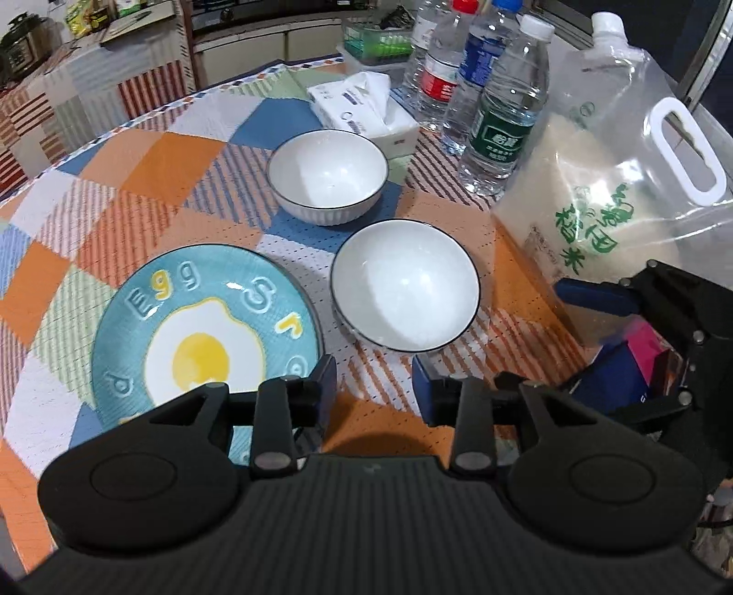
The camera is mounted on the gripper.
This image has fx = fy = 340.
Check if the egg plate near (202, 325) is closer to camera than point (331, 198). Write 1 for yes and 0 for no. 1
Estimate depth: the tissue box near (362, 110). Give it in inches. Maybe 14.7 inches.
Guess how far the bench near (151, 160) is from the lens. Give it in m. The bench near (151, 160) sits about 0.388 metres away.
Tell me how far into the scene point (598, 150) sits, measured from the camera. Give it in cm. The depth is 22.6 centimetres.
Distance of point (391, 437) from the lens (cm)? The depth is 26.1 centimetres.
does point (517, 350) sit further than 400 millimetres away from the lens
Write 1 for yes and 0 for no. 0
